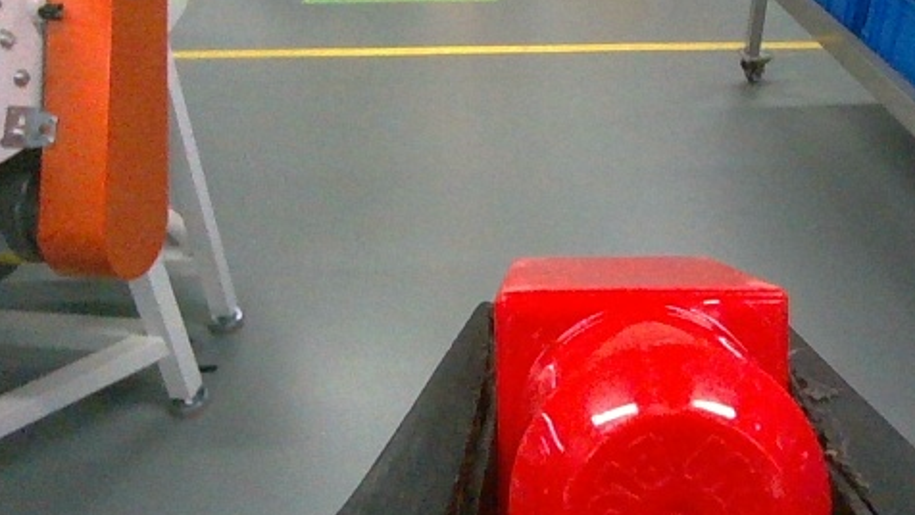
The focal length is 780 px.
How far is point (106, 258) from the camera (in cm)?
95.2
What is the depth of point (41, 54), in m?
0.932
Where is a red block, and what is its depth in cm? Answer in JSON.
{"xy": [664, 477], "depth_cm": 6.3}
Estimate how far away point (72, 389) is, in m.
1.193
